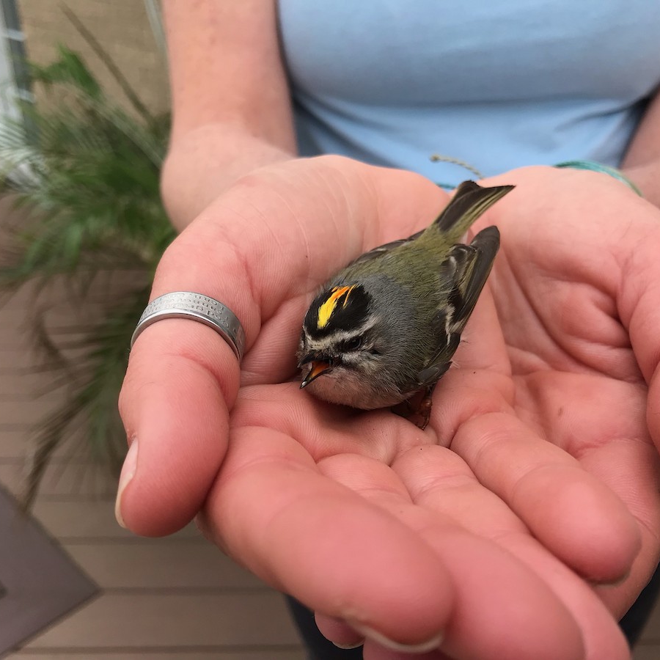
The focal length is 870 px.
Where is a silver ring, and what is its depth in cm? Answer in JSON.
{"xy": [196, 313], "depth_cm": 16.9}
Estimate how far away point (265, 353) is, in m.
0.200
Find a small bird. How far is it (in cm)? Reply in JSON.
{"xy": [399, 312], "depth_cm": 22.0}
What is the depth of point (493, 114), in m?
0.247
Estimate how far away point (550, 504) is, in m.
0.157
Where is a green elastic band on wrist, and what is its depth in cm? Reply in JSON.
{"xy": [600, 169], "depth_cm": 23.1}
